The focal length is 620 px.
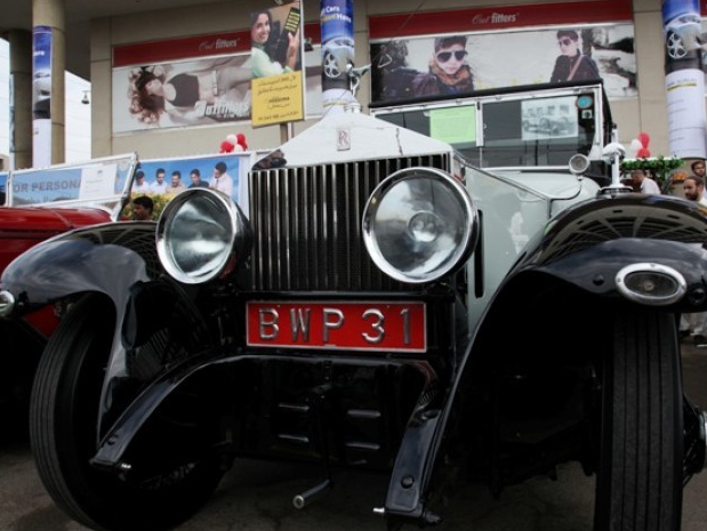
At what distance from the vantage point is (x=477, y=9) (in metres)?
13.9

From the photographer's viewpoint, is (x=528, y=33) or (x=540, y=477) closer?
(x=540, y=477)

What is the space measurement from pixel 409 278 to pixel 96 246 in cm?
123

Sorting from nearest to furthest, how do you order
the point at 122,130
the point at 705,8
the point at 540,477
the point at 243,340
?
the point at 243,340 → the point at 540,477 → the point at 705,8 → the point at 122,130

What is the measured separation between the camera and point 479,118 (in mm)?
3399

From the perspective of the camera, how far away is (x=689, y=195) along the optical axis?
578cm

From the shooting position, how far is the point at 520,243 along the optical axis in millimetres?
2479

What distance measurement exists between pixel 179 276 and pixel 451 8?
534 inches

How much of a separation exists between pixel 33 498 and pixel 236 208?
5.52ft

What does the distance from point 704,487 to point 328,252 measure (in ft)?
6.32

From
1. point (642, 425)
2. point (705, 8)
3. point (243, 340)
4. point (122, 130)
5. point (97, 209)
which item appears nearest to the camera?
point (642, 425)

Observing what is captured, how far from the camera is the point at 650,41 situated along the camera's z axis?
13239 mm

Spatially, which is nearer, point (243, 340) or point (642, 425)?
point (642, 425)

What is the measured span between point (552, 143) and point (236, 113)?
1305 centimetres

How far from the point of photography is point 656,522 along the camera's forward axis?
1397 mm

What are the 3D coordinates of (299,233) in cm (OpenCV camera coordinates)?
(-19, -11, 215)

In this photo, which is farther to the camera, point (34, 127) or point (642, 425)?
point (34, 127)

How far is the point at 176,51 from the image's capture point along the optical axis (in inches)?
621

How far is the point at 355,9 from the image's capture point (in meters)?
14.5

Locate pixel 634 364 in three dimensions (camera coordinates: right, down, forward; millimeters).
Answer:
(678, 240, 1487)

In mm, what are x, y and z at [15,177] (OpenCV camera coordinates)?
(-3830, -996, 6980)

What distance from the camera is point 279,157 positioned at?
2.21 meters

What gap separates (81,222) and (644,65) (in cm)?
1286
